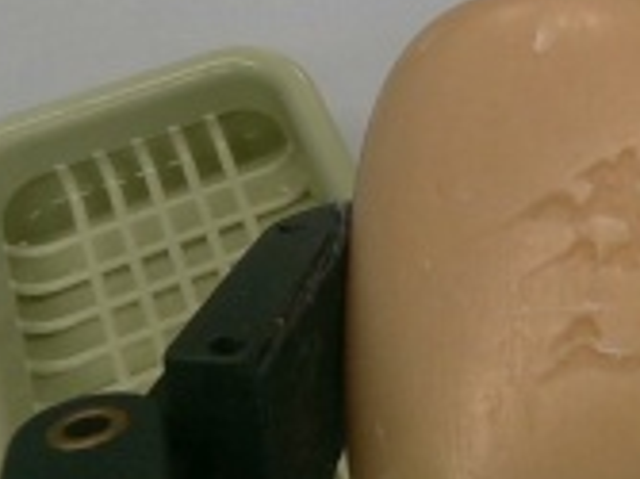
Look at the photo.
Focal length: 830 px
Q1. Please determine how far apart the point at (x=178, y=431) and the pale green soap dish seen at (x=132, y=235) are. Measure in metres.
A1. I'd say 0.135 m.

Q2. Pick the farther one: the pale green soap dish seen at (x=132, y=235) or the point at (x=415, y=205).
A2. The pale green soap dish seen at (x=132, y=235) is further.

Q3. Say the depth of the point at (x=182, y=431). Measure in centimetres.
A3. Close to 7.2 cm.

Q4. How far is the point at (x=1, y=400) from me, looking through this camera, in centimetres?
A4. The camera is 17.3 cm from the point at (x=1, y=400).

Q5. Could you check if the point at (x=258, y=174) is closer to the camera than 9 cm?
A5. no

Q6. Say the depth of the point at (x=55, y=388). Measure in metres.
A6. The point at (x=55, y=388) sits about 0.185 m away.

